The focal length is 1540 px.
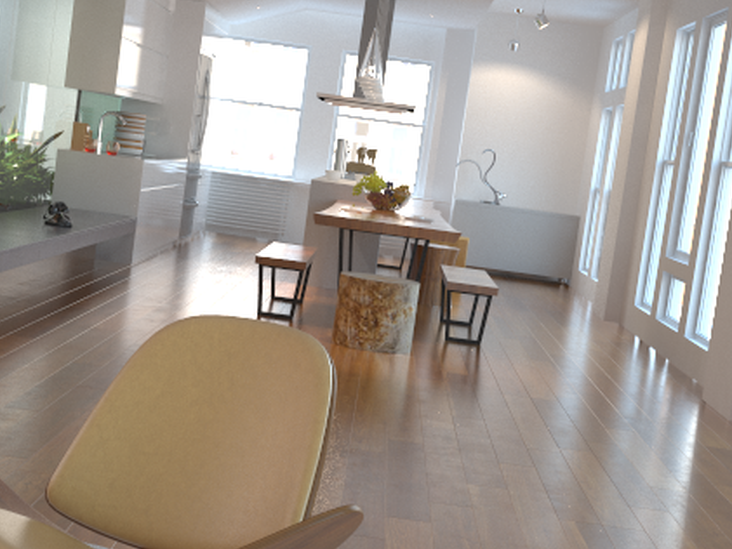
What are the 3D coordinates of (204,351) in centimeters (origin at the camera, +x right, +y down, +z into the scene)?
(-33, 16, 318)

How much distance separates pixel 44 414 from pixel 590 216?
10.5 meters

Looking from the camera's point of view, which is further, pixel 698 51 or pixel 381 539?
pixel 698 51

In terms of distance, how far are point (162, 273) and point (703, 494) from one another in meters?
6.43

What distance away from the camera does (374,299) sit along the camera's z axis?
865cm

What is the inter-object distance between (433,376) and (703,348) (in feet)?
6.90

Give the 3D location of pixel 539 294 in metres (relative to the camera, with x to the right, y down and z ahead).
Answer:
(1.62, 0.19, 14.42)

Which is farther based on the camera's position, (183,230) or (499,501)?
(183,230)

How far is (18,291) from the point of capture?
9.27 m

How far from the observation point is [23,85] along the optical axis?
10.6 m

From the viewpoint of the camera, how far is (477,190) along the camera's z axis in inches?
646

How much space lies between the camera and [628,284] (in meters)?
12.4

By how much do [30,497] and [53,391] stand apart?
174cm

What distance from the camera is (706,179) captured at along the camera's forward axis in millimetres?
9878

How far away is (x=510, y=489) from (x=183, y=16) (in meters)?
9.63

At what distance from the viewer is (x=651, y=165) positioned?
12.1 m

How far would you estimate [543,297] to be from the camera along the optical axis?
14.1 metres

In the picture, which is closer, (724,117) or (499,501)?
(499,501)

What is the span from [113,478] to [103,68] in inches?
359

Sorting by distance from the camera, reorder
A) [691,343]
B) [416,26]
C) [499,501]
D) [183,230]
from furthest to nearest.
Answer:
1. [416,26]
2. [183,230]
3. [691,343]
4. [499,501]

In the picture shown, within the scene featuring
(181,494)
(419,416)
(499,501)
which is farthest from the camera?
(419,416)

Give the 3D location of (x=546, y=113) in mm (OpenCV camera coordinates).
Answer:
(1907, -1694, 16333)

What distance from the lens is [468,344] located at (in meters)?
9.63
